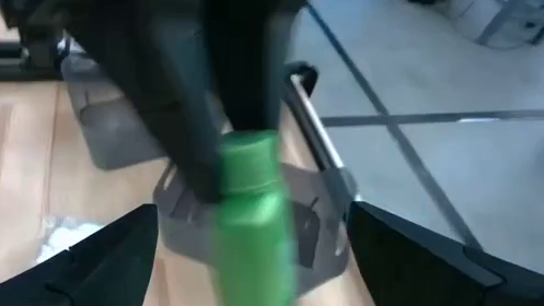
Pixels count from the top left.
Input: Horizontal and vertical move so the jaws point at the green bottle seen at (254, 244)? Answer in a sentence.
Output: The gripper is lined up with the green bottle seen at (254, 244) once it moves 2 mm to the left and 5 mm down.
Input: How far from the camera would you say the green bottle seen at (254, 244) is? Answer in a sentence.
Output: The picture puts the green bottle seen at (254, 244) at a depth of 108 mm.
